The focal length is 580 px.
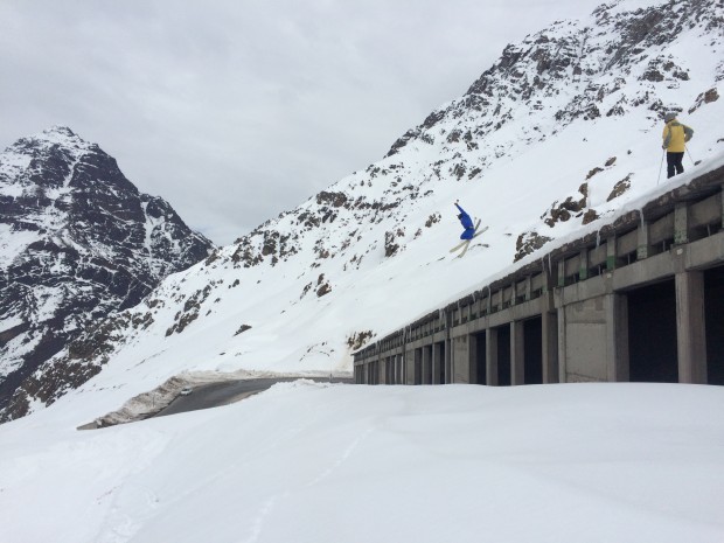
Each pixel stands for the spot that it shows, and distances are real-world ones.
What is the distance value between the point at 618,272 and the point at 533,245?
31.8 m

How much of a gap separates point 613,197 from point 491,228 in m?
14.7

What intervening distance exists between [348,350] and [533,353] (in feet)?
120

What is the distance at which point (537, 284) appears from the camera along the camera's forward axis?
437 inches

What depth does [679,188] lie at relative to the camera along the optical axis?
22.5ft

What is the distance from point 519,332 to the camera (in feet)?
39.4

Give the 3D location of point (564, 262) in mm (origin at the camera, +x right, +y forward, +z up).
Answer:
(3478, 10016, 160)

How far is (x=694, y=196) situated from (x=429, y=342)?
1335 centimetres

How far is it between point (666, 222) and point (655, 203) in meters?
0.27

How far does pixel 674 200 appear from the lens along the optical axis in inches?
273

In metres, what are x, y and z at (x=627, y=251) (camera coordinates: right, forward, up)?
(3.65, 8.02, 0.27)

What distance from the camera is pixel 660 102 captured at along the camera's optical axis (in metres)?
70.4

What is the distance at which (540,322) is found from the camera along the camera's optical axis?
12836 millimetres

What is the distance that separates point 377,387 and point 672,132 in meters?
9.81

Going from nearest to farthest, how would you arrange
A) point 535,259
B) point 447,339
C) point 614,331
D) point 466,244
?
point 614,331, point 535,259, point 447,339, point 466,244

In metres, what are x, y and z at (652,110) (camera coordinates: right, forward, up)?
(34.60, 69.56, 19.22)

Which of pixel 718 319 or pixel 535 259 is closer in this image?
pixel 718 319

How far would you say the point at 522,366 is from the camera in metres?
11.8

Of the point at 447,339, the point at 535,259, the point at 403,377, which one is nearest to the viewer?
the point at 535,259

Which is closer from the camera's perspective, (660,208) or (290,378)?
(660,208)

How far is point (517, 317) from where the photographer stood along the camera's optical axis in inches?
467

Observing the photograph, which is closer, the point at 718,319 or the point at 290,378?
the point at 718,319

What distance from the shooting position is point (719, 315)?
28.4ft
